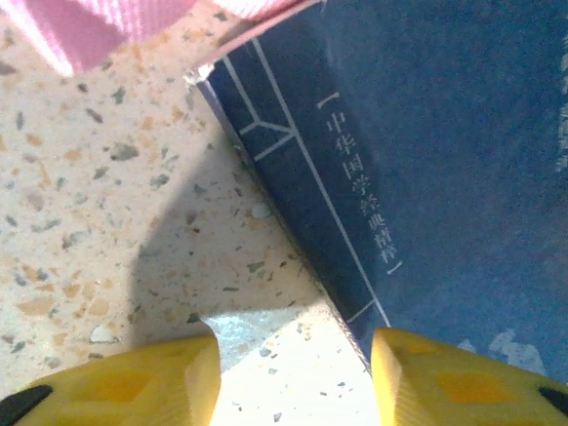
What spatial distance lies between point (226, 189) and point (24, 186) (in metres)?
0.035

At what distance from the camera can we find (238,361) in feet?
0.310

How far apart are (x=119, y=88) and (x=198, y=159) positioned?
0.018m

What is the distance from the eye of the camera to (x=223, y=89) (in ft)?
0.205

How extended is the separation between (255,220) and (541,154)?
0.269ft

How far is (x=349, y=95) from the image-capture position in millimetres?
72

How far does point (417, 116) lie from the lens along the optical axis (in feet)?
0.264

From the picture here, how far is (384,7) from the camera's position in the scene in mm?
68

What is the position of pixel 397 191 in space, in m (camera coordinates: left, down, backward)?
(-0.026, -0.005, -0.086)

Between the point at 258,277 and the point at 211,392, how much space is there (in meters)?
0.027

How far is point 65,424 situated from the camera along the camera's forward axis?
5.8cm

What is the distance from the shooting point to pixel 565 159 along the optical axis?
4.27 inches

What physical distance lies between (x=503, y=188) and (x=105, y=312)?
0.335 feet

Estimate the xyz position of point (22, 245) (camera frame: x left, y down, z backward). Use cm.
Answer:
(4.5, 0.6, -6.6)

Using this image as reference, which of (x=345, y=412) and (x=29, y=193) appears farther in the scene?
(x=345, y=412)

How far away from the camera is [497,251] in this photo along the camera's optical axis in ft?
0.364

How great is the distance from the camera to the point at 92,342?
0.077 metres

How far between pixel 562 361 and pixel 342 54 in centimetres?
16.6

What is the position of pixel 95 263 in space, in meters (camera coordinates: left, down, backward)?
(0.036, 0.010, -0.072)

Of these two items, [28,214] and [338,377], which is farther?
[338,377]
